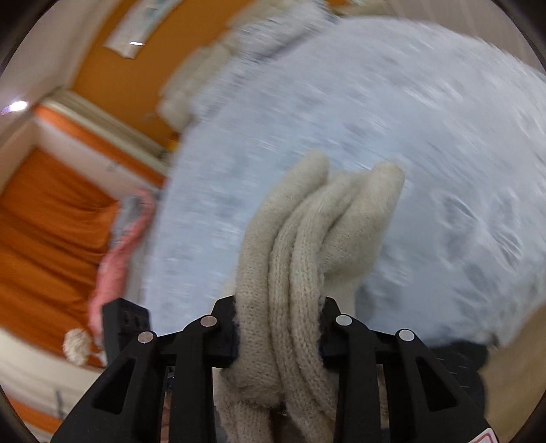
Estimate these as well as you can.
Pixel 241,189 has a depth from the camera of 0.597 meters.
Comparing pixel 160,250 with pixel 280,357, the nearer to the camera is pixel 280,357.
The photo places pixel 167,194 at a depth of 1.163 meters.
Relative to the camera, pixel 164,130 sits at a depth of 2.050 meters.
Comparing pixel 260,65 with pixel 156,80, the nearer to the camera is pixel 260,65.
